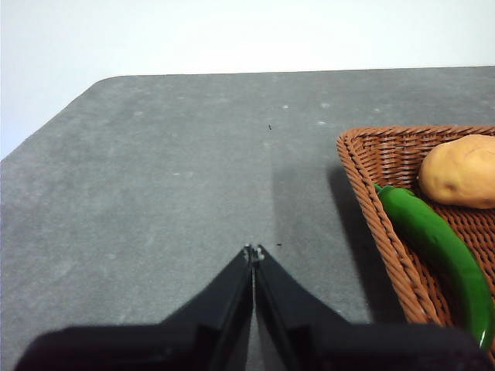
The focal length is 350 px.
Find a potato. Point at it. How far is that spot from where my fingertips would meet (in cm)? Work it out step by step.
Where the fingertips would meet: at (253, 256), depth ≈ 13.3 cm
Potato: at (463, 171), depth ≈ 29.1 cm
Ahead = object depth − fingertip depth = 29.1 − 13.3 = 15.8 cm
Right of the fingertips ≈ 17.3 cm
Down from the fingertips ≈ -3.9 cm
Straight-line distance = √(ahead² + right² + down²) = √(15.8² + 17.3² + (-3.9)²) = 23.8 cm
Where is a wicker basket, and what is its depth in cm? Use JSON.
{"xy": [363, 186], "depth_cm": 26.9}
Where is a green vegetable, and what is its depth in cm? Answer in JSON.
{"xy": [441, 247], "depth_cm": 24.3}
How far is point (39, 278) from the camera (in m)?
0.281
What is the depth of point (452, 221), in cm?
30.4
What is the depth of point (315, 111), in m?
0.561
